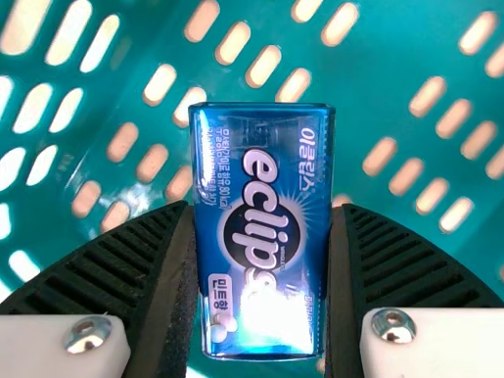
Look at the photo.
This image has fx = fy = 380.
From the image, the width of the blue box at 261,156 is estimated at 3.8 centimetres.
